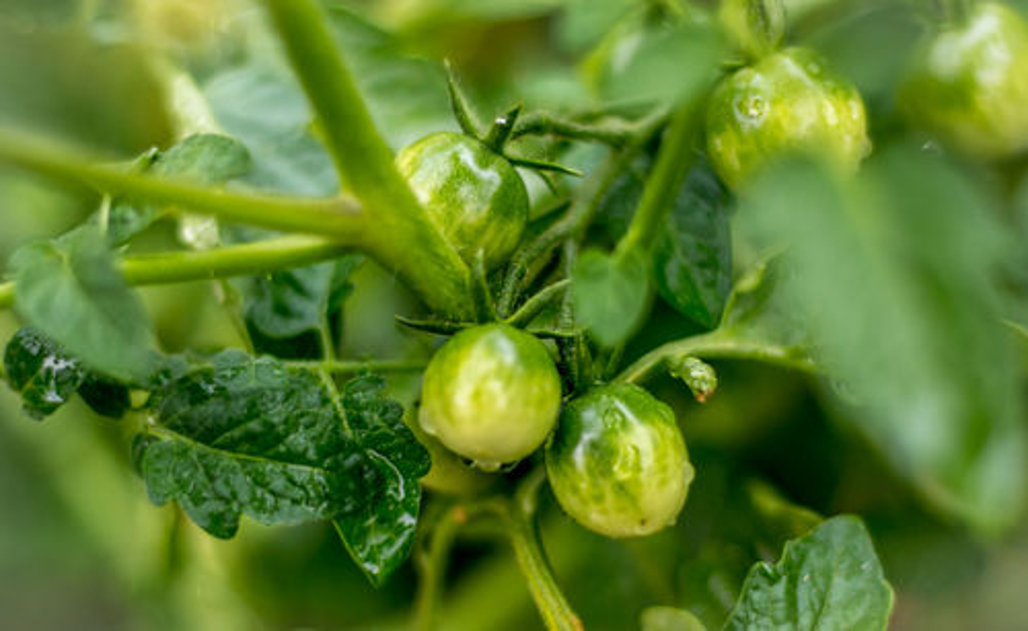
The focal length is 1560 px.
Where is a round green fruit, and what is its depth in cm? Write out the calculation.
Position in the image: (784, 116)
Edge pixels: (708, 126), (862, 103)
Size in pixels = sqrt((862 - 708)^2 + (126 - 103)^2) = 156 px
True size: about 2.5 cm
Depth = focal length * true size / size in pixels = 1560 * 2.5 / 156 = 25.0 cm
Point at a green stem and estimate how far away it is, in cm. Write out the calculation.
Position in the image: (716, 352)
Edge pixels: (617, 377), (809, 358)
Size in pixels = sqrt((809 - 617)^2 + (377 - 358)^2) = 193 px
True size: about 3.4 cm
Depth = focal length * true size / size in pixels = 1560 * 3.4 / 193 = 27.5 cm
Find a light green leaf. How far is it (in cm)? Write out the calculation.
Position in the image: (85, 305)
Edge pixels: (31, 243), (149, 377)
Size in pixels = sqrt((149 - 31)^2 + (377 - 243)^2) = 179 px
True size: about 2.6 cm
Depth = focal length * true size / size in pixels = 1560 * 2.6 / 179 = 22.7 cm
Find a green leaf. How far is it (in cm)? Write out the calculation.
Position in the image: (286, 455)
Edge pixels: (155, 418), (420, 496)
Size in pixels = sqrt((420 - 155)^2 + (496 - 418)^2) = 276 px
True size: about 4.6 cm
Depth = focal length * true size / size in pixels = 1560 * 4.6 / 276 = 26.0 cm
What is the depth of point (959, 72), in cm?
27.4
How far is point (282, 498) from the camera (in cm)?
25.4
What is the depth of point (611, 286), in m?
0.237
